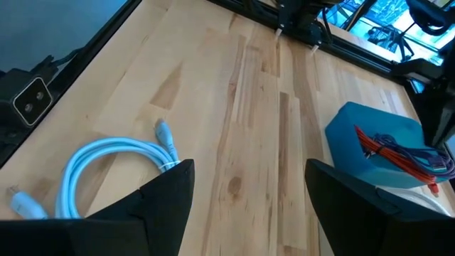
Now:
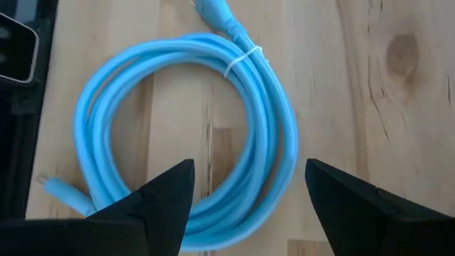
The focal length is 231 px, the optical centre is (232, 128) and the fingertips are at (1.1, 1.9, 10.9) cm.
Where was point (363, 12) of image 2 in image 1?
[225, 162]
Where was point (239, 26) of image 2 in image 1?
[174, 149]
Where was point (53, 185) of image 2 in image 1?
[24, 198]
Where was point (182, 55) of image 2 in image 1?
[141, 150]
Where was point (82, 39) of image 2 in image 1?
[78, 114]
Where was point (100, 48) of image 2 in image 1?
[89, 125]
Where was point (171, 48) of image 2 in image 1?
[138, 145]
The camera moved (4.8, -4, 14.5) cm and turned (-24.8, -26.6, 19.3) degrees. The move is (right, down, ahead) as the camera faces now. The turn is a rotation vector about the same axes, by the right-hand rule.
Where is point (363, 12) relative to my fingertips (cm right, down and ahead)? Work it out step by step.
In image 1: (225, 162)
Lens distortion: small, but there's too little parallax to triangulate reliably
Estimated depth ≈ 13.6 cm
Right of the camera = (x − centre x) × depth ÷ focal length = (363 − 232) × 13.6 ÷ 231 = 7.7 cm
Down from the camera = (y − centre y) × depth ÷ focal length = (12 − 128) × 13.6 ÷ 231 = -6.8 cm
From the fingertips = (right, down, depth) − fingertips = (7.7, -6.8, 13.6) − (1.1, 1.9, 10.9) = (6.6, -8.7, 2.7) cm
If I closed now, would that point be between the fingertips? no
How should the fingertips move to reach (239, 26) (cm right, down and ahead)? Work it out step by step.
In image 1: (174, 149)
Lens distortion: small
With the camera's turn undone = (174, 149) rotated by (24.8, 26.6, -19.3) degrees = (275, 46)
Parallax in x = 275 − 239 = 36 px
Pixels from centre = 275 − 232 = 43 px
Depth = (focal length × move right − pixels from centre × move ahead) ÷ parallax = (231 × 4.8 − 43 × 14.5) ÷ 36 = (1108.8 − 623.5) ÷ 36 = 485.3 ÷ 36 = 13.5 cm
Right of the camera = (x − centre x) × depth ÷ focal length = (239 − 232) × 13.5 ÷ 231 = 0.4 cm
Down from the camera = (y − centre y) × depth ÷ focal length = (26 − 128) × 13.5 ÷ 231 = -6.0 cm
From the fingertips = (right, down, depth) − fingertips = (0.4, -6.0, 13.5) − (1.1, 1.9, 10.9) = (-0.7, -7.9, 2.6) cm
If I closed now, would that point be between the fingertips? no
